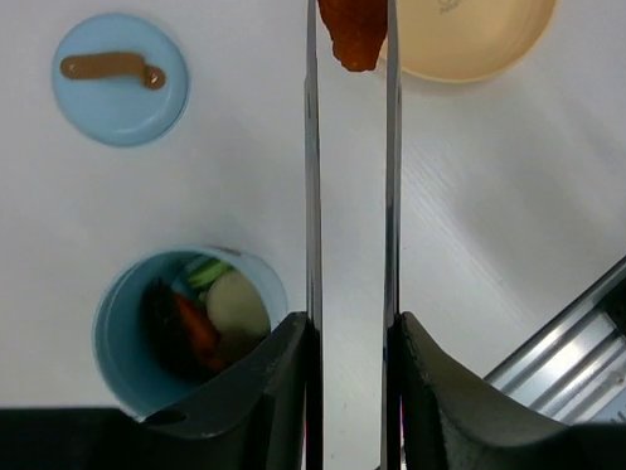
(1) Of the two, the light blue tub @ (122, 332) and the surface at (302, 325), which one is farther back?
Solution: Looks like the light blue tub @ (122, 332).
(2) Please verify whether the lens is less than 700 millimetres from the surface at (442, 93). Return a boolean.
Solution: true
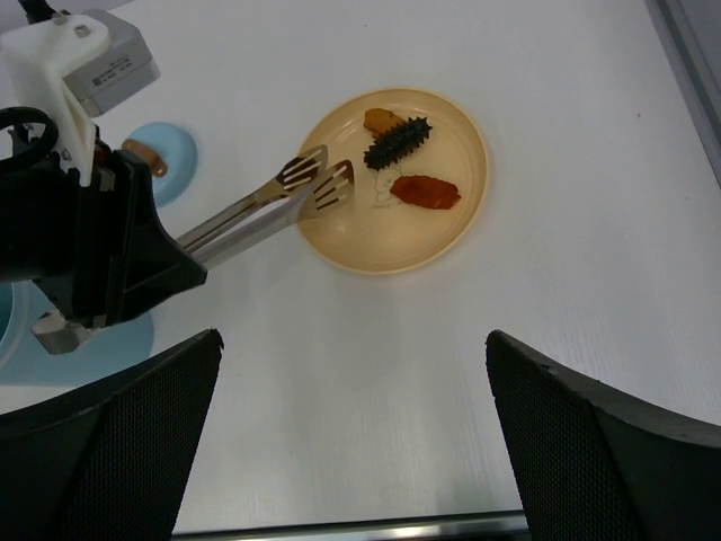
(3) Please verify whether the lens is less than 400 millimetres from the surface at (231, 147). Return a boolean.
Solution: false
